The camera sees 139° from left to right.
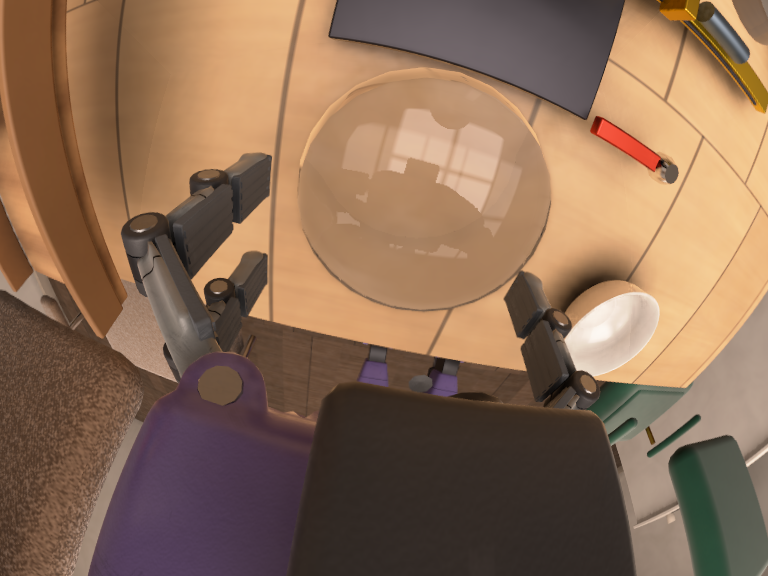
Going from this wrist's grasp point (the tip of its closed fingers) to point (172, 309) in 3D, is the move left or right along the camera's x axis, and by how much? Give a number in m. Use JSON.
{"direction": "left", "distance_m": 0.049}

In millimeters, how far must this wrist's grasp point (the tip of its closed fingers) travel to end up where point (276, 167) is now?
142

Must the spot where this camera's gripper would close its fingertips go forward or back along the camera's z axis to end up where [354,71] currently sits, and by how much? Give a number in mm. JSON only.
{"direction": "forward", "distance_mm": 29}

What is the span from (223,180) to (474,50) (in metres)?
0.163

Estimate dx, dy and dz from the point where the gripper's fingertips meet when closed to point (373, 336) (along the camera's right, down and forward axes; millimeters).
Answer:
(-17, 69, 184)

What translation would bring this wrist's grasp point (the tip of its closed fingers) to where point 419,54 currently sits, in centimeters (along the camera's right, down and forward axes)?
(1.6, -12.5, 0.1)

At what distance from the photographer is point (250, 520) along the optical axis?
0.029 metres

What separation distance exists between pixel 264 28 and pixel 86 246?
0.607ft

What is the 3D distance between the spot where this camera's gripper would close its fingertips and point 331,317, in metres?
0.187

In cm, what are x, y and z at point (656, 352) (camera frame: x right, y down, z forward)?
(40.2, 9.5, 33.7)

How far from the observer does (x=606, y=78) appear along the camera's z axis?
160 millimetres

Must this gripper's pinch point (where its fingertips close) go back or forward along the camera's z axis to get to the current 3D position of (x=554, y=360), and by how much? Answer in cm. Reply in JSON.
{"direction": "back", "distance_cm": 4.4}

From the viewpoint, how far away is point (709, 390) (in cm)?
147.6

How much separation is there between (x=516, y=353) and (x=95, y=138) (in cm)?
52.7

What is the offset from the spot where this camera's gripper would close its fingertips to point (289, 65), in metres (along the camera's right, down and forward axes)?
(-0.073, -0.142, 0.026)

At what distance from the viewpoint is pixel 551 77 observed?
0.151m

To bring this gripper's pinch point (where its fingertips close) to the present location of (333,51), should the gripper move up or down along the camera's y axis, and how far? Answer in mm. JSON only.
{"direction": "up", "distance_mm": 146}

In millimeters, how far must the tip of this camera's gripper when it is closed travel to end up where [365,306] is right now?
164

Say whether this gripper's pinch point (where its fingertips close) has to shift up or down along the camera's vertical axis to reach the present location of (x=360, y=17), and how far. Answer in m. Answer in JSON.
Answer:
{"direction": "up", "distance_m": 0.146}

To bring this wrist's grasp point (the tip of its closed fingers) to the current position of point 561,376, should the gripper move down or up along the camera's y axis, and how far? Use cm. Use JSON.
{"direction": "down", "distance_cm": 5.0}
